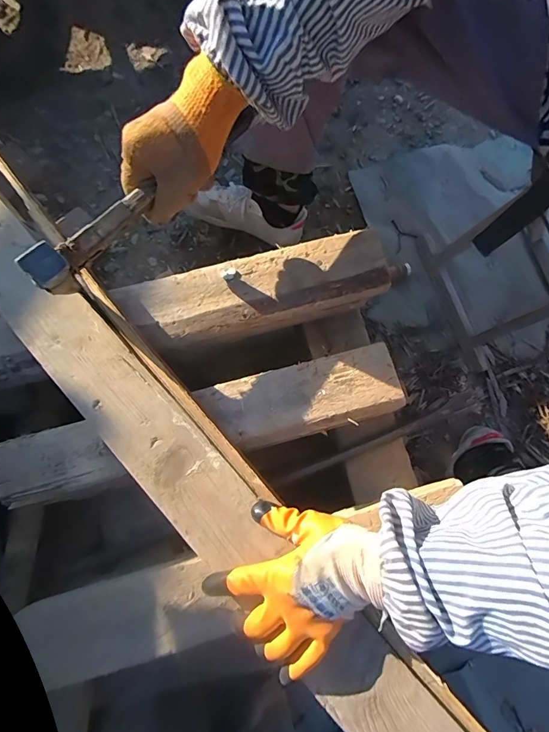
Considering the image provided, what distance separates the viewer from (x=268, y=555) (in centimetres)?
40.4

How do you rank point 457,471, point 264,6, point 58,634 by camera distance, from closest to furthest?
point 264,6 < point 58,634 < point 457,471

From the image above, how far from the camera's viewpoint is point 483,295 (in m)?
0.80

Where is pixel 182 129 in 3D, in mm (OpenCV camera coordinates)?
(-84, -222, 371)

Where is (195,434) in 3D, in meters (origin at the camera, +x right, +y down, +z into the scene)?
(-0.084, 0.076, 0.433)

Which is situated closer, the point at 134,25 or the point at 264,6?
the point at 264,6

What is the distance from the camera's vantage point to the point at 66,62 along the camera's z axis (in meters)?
0.95

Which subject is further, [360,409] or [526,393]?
[526,393]

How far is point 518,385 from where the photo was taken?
2.424 feet

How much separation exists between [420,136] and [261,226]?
422 mm

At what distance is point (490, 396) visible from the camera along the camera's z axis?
744 millimetres

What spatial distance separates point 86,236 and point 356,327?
0.36 m

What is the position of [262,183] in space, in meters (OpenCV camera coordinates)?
(-0.015, -0.312, 0.666)

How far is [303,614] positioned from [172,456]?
0.20 m

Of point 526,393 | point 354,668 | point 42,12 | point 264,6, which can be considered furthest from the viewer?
point 42,12

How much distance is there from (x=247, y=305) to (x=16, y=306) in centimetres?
26.3

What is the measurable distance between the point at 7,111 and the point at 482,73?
3.350 ft

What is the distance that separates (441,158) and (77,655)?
3.444 ft

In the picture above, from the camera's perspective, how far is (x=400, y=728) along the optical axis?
0.37m

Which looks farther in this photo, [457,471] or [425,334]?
[425,334]

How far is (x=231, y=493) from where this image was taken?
41.8 centimetres

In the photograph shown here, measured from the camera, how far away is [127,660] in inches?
16.75

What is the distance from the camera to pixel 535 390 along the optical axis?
0.73 meters
